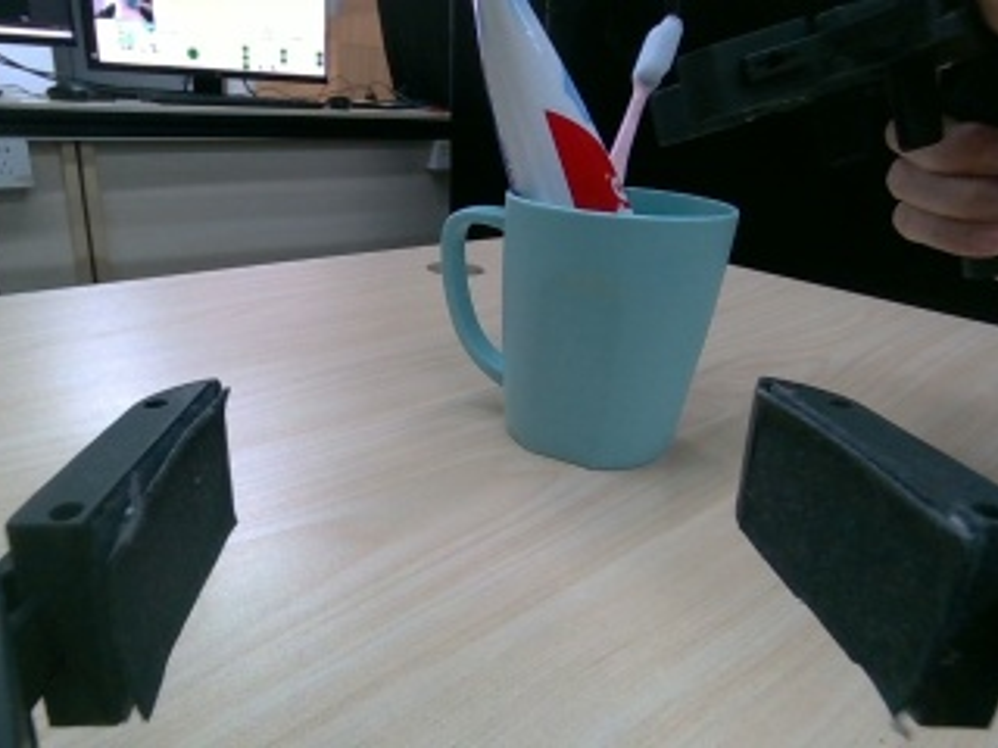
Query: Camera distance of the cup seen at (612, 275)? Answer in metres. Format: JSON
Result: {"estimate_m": 0.239}
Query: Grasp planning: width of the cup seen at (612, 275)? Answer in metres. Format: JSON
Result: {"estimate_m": 0.104}
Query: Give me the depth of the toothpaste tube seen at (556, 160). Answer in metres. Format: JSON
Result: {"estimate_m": 0.253}
